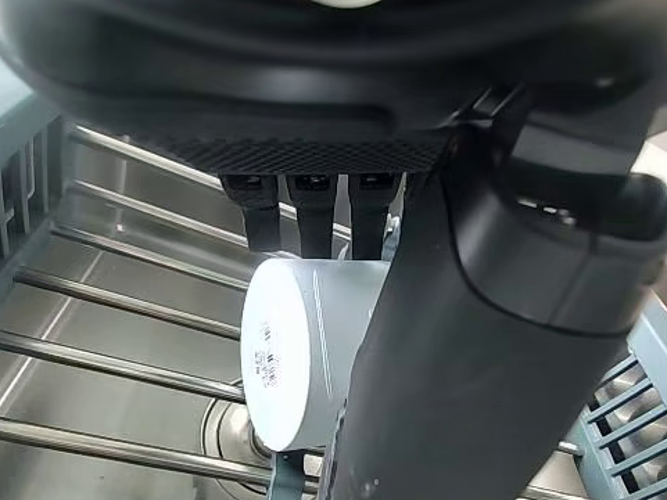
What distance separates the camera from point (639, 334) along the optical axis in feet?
0.77

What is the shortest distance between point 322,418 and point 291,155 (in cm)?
7.1

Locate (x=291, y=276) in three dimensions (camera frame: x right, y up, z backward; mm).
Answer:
(-13, -8, -129)

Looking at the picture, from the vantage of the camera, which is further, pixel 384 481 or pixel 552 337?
pixel 384 481

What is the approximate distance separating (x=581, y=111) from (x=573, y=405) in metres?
0.04

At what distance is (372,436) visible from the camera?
7.7 cm

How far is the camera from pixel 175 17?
0.05 metres

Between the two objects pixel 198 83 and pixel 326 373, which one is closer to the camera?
pixel 198 83

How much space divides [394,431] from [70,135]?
20.8 centimetres

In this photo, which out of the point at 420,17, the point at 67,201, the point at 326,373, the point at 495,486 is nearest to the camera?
the point at 420,17

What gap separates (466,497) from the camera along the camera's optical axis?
2.93 inches

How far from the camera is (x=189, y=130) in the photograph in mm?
64

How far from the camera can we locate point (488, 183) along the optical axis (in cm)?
5.6

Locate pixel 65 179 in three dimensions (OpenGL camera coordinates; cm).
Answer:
(-13.4, 3.5, -21.6)

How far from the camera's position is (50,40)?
0.05 m

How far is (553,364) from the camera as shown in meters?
0.06

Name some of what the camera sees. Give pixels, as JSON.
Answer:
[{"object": "cup", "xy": [286, 366]}]

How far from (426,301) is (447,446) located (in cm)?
2.6
